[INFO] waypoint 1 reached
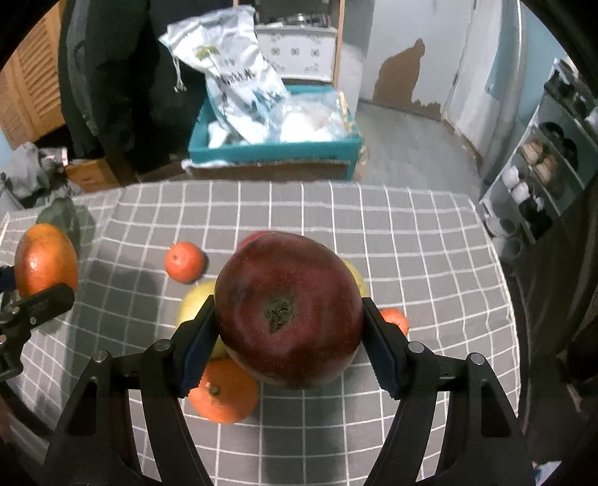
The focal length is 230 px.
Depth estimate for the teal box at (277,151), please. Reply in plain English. Roughly 42.0 cm.
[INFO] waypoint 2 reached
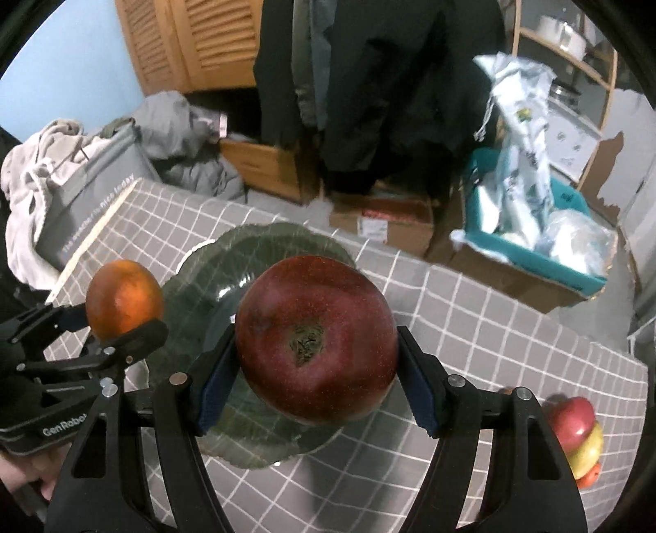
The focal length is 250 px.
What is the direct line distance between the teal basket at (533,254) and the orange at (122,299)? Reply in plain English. Around 50.4 cm, point to point.
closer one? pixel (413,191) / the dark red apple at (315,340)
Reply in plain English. The dark red apple at (315,340), by the look of it.
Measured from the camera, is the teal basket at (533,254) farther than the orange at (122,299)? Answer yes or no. yes
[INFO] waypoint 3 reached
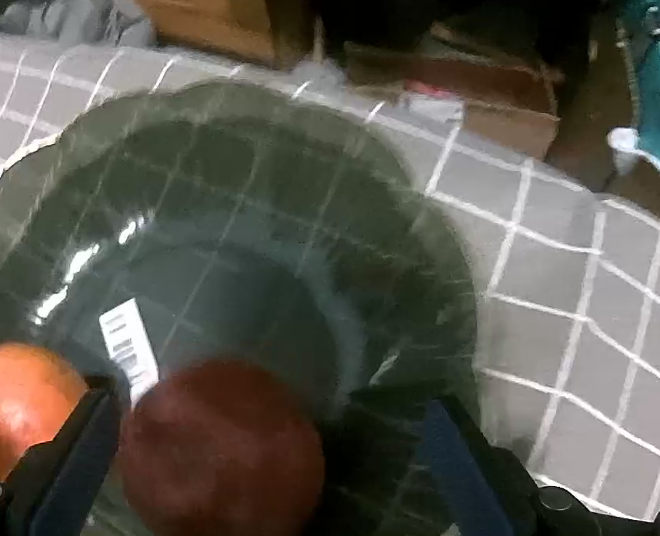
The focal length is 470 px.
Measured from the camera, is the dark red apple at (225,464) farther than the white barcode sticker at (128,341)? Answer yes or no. no
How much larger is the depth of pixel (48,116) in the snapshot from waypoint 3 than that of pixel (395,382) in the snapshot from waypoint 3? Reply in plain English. 6.7 cm.
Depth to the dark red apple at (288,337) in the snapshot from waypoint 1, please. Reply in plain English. I'd say 7.4 cm.
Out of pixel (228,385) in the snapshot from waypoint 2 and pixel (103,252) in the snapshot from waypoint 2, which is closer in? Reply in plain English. Pixel (228,385) in the snapshot from waypoint 2 is the nearer one.
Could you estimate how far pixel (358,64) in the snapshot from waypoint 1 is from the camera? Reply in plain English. About 74.2 cm from the camera.
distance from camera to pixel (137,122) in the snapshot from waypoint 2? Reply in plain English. It's 50.7 cm away.
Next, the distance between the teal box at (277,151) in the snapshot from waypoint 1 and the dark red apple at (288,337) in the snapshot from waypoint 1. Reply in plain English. Just about 40.4 cm.
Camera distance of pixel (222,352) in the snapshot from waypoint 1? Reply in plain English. Looks like 18.0 cm.
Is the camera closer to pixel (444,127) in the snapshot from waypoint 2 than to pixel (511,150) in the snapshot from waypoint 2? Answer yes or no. no
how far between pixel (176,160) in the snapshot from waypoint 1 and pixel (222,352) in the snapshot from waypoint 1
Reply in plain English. It comes to 79.6 cm.
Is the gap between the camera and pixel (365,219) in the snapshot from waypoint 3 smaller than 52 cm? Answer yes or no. yes
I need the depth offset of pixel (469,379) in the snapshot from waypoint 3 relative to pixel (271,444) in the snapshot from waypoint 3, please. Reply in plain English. 4.6 cm.
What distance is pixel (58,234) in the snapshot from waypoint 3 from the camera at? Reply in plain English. 21.7 cm, roughly.
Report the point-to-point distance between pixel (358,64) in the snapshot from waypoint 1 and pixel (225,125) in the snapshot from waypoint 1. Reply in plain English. The distance is about 72.0 cm.
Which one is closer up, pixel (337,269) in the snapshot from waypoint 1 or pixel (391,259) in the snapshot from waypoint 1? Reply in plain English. Pixel (337,269) in the snapshot from waypoint 1 is closest.
